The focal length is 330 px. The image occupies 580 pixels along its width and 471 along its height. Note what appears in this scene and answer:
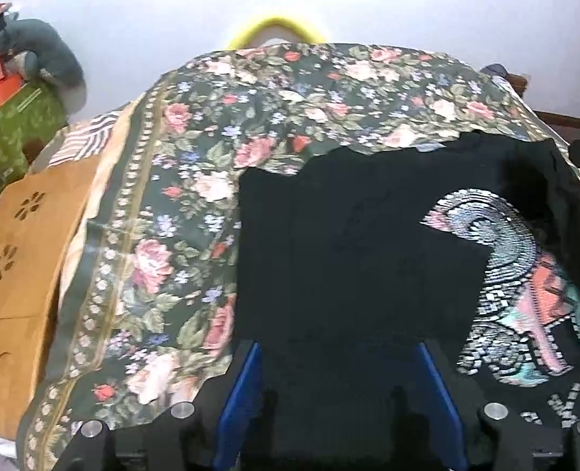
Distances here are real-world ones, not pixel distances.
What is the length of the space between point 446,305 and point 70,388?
1.014 feet

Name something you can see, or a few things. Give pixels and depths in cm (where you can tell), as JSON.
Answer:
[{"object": "yellow curved bar", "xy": [274, 20], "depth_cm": 109.7}, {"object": "wooden folding table", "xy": [2, 284]}, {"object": "floral bedspread", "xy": [190, 218], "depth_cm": 38.8}, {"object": "black T-shirt", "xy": [366, 262], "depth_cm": 19.8}]

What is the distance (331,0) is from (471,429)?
4.606ft

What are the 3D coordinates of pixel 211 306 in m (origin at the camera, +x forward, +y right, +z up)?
(0.291, -0.073, -0.063)

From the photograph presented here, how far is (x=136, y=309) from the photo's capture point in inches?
12.31

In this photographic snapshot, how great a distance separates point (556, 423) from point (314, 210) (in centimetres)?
21.8

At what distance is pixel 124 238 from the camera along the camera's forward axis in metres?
0.345

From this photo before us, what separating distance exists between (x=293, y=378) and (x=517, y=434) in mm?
125

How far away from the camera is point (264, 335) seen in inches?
7.39

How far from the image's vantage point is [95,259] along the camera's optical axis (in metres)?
0.320

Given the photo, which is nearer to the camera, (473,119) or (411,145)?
(411,145)

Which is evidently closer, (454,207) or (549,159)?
(454,207)

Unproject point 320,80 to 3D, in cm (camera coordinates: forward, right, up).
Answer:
(54.3, 4.7, 28.0)

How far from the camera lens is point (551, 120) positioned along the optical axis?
1.441m

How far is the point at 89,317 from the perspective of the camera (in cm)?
28.1

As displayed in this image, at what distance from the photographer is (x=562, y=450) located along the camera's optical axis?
44 mm

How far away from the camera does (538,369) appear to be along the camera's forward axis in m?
0.141
